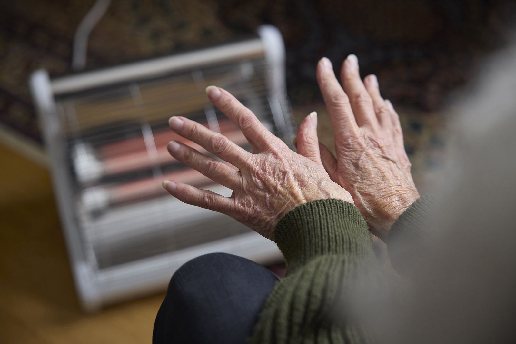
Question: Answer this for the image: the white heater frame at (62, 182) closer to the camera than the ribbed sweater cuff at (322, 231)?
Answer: no

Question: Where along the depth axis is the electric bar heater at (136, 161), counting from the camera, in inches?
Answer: The depth is 37.6 inches.

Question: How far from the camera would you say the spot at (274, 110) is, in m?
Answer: I'd say 0.992 metres.

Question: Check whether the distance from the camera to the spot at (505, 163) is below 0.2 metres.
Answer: no

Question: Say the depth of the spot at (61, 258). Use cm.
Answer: Roughly 109.4 centimetres.

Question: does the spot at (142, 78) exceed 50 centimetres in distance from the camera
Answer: yes

